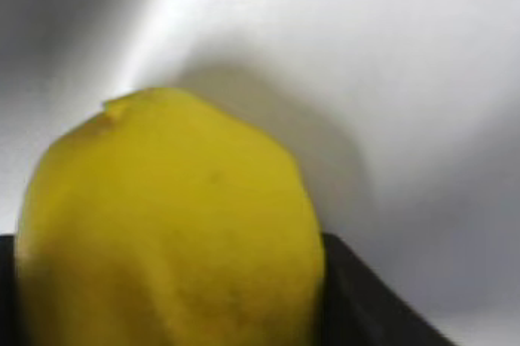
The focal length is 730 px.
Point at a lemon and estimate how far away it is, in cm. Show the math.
Position in the image: (170, 251)
Opposite edges: (21, 301), (317, 301)
Size in pixels = 317 - 21 = 296 px
True size ≈ 4.2 cm
Depth = focal length × true size / size in pixels = 730 × 4.2 / 296 = 10.4 cm
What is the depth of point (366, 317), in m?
0.090
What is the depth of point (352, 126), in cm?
12.6
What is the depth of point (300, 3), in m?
0.122
